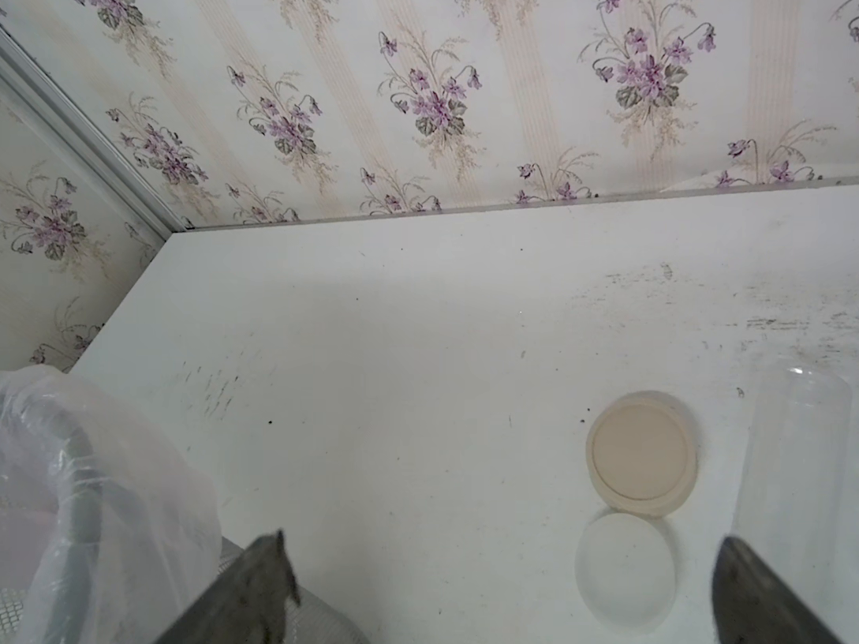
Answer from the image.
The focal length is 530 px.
Looking at this image, would you say the tan lid at (642, 453) sits more than 0.7 m from the gripper's fingertips in a direct line?
A: Yes B: No
Answer:
B
Seen from the wrist camera, is moving the white lid at (626, 573) toward the narrow empty jar at (790, 474) a move to the right or to the left?
A: left B: right
Answer:
B
To increase the distance from the white lid at (626, 573), which vertical direction in the image should the gripper take?
A: down B: up
Answer:
B
Does 0.3 m of forward motion overshoot the white lid at (626, 573), in terms of where the gripper's fingertips end up?
A: No B: Yes
Answer:
B
